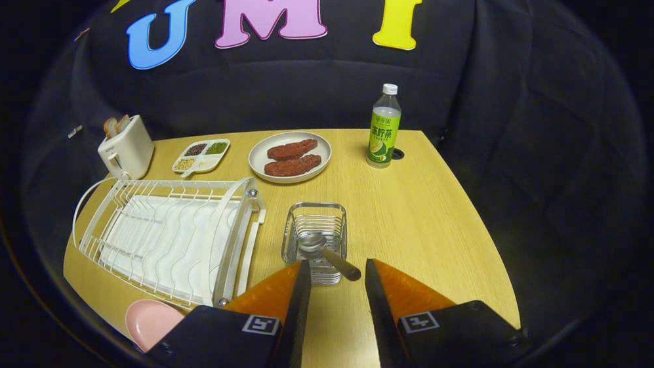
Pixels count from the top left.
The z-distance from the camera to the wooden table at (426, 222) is 35.7 cm.
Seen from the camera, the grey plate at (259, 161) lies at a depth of 50.8 cm.
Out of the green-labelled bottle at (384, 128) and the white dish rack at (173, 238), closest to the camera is the white dish rack.
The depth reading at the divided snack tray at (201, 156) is 51.5 cm.
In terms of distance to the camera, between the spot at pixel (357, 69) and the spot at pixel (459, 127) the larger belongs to the spot at pixel (459, 127).
